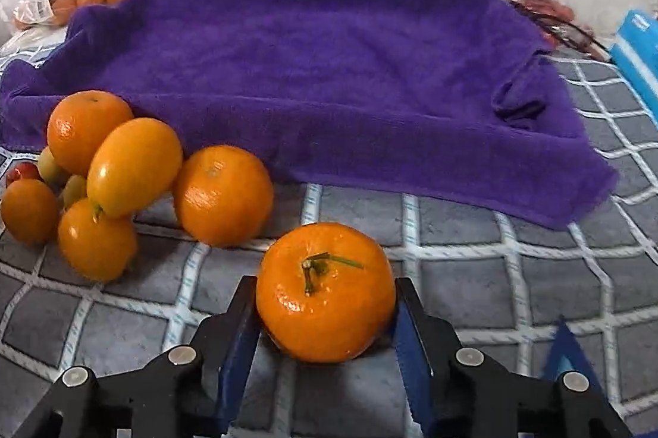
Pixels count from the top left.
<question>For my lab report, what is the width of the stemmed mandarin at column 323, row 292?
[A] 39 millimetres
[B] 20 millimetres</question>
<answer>A</answer>
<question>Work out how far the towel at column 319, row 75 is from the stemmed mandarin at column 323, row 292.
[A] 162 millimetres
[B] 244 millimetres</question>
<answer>A</answer>
